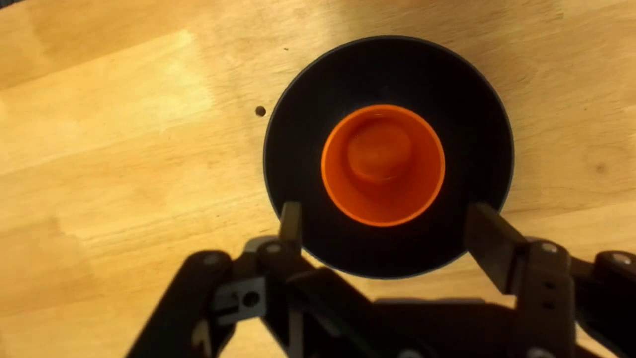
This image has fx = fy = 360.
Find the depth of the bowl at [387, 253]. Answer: 28.0cm.
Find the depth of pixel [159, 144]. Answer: 34.4cm.
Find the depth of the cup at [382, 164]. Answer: 31.0cm.
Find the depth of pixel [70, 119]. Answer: 35.4cm.
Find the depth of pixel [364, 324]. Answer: 7.7cm.
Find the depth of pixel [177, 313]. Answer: 8.8cm.
